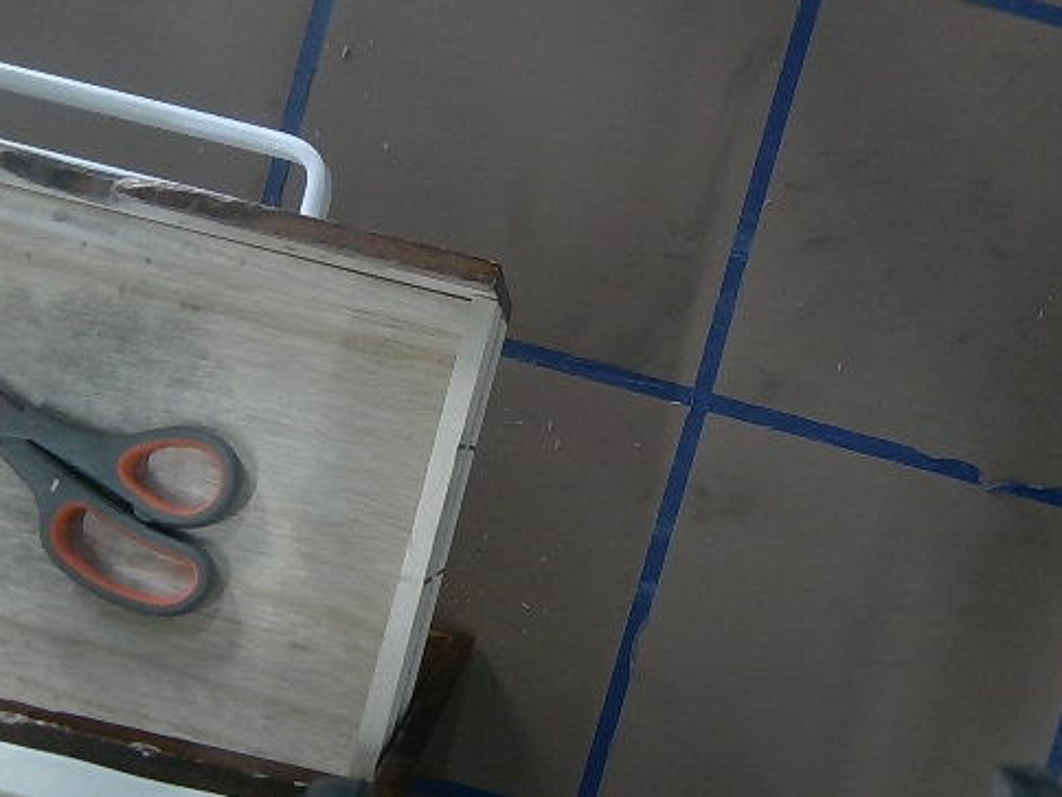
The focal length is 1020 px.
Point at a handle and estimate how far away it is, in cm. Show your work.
Location: (145, 569)
Endpoints: (68, 575), (112, 504)
Apparent span = sqrt((112 - 68)^2 + (575 - 504)^2) = 84 px
True span ≈ 3.3 cm
Distance from the camera = focal length * true span / apparent span = 1020 * 3.3 / 84 = 40.1 cm
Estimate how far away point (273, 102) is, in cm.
52.9
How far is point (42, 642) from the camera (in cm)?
41.5
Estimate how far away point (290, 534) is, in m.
0.417
